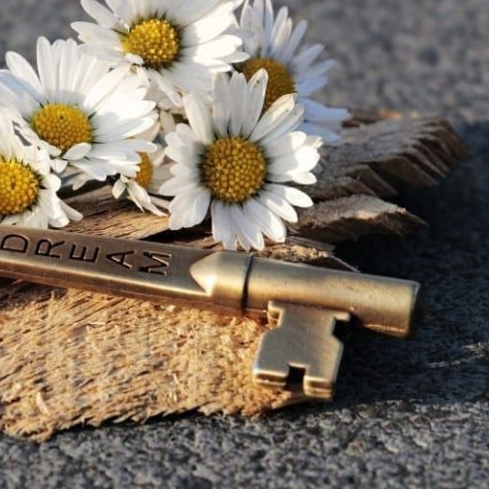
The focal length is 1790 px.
Estimate the real-world distance between the brass key at pixel [114, 274] and the bouquet of daisies at pixel [153, 113]. Give it in centimetres.
2.6 cm
The yellow flower center at pixel [233, 169] and the key teeth at pixel [300, 350]: distance, in centimetres?
3.0 cm
Between the white daisy flower at pixel [71, 109] and the spot at [134, 123], what's the distance, in centimetres?
0.9 cm
What's the camera's distance to the yellow flower center at pixel [233, 169], in centimetres?
24.6 cm
what depth is the brass key at pixel [114, 274] at
Give it in centimetres.
23.8 cm
